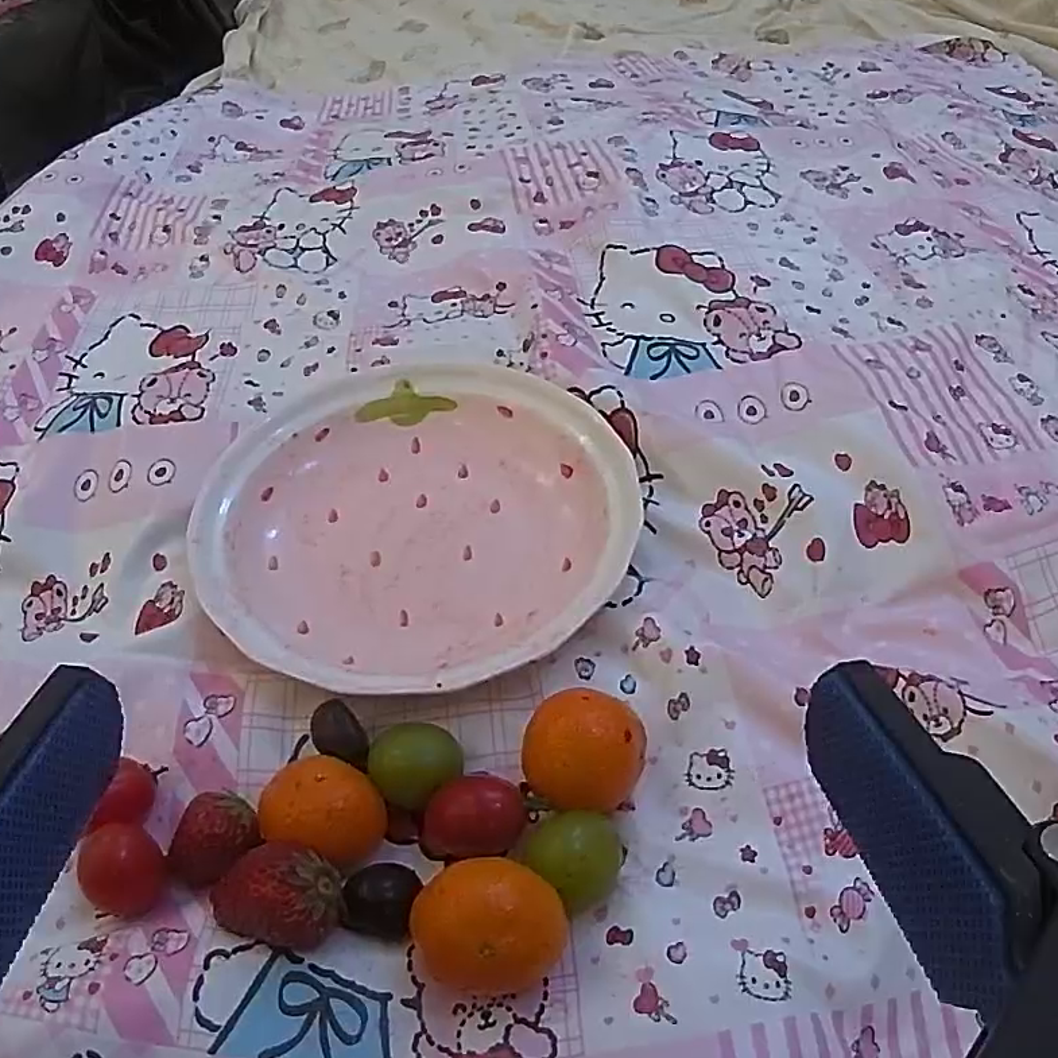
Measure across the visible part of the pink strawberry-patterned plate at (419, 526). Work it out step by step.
Physical size ≈ 19.9 cm
Edges: (188, 536), (641, 517)
Size in pixels = √((641 − 188)² + (536 − 517)²) = 453 px
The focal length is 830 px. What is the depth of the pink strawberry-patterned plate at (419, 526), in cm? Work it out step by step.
Depth = focal length × physical size / size in pixels = 830 × 19.9 / 453 = 36.5 cm
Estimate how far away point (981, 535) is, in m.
0.301
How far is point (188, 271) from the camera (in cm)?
56.4
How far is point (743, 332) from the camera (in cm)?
43.5
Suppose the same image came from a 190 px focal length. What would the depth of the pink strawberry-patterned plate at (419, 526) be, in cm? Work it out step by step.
Depth = focal length × physical size / size in pixels = 190 × 19.9 / 453 = 8.3 cm
